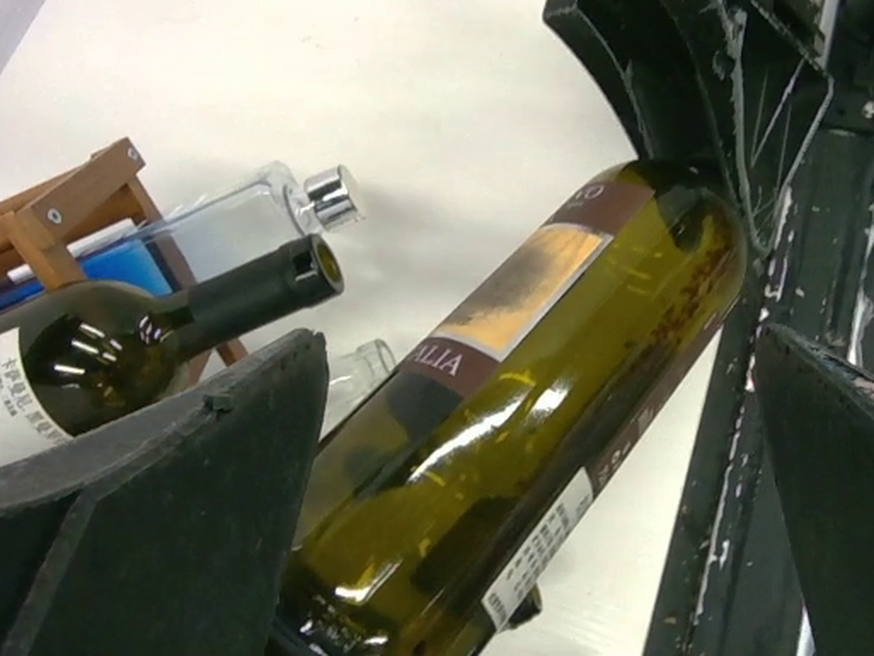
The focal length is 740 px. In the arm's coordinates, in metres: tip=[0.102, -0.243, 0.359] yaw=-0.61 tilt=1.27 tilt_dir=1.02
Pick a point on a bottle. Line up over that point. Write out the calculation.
Bottle: pixel (464, 469)
Where the gripper would land: (584, 403)
Offset right in the picture: about -0.031 m
Offset up in the picture: about -0.019 m
Picture right, in the arm's axes = (cos(yaw), sin(yaw)) = (cos(-0.61), sin(-0.61)) = (0.820, -0.573)
Picture up, in the arm's axes = (-sin(yaw), cos(yaw)) = (0.573, 0.820)
Move = offset right * picture right + offset up * picture up = -0.031 * (0.820, -0.573) + (-0.019) * (0.573, 0.820) = (-0.036, 0.002) m
Goal = tip + move = (0.102, -0.243) + (-0.036, 0.002) = (0.066, -0.241) m
Distance to move = sqrt((-0.036)^2 + 0.002^2) = 0.036 m
Lined up before moving (within 0.02 m)? 0.036 >= 0.02, so no
